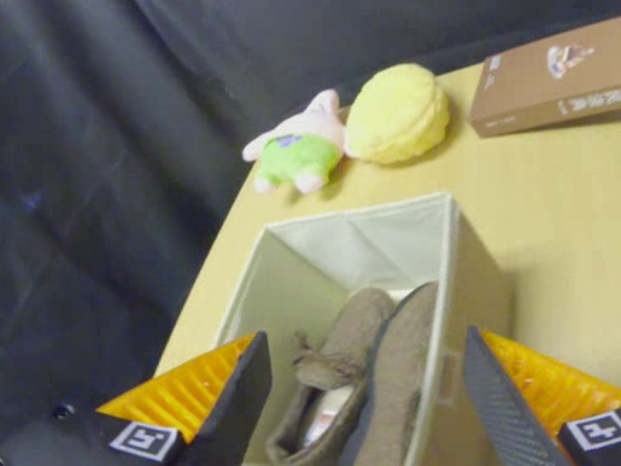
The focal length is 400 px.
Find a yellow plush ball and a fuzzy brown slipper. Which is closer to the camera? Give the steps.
Yellow plush ball: pixel (400, 110), depth ≈ 55.0 cm
Fuzzy brown slipper: pixel (330, 367), depth ≈ 32.0 cm
Comparison: 32.0 < 55.0
Answer: fuzzy brown slipper
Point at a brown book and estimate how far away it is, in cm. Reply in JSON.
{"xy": [583, 74], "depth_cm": 44.4}
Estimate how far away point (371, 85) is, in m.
0.632
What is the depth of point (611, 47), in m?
0.441
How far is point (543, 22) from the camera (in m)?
0.720
